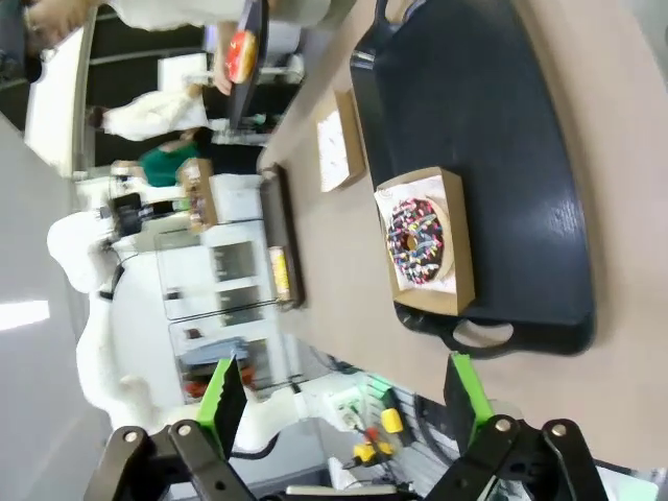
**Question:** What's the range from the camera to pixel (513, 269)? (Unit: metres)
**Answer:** roughly 0.32 m

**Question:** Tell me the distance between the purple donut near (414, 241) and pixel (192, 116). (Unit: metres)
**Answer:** roughly 2.25 m

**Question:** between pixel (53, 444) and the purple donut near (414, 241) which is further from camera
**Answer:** pixel (53, 444)

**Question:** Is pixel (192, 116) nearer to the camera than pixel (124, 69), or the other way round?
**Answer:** pixel (192, 116)

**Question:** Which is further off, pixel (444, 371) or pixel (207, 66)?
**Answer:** pixel (207, 66)

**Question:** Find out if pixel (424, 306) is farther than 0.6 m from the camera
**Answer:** no

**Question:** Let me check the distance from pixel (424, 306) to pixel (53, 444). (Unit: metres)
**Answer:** roughly 3.25 m

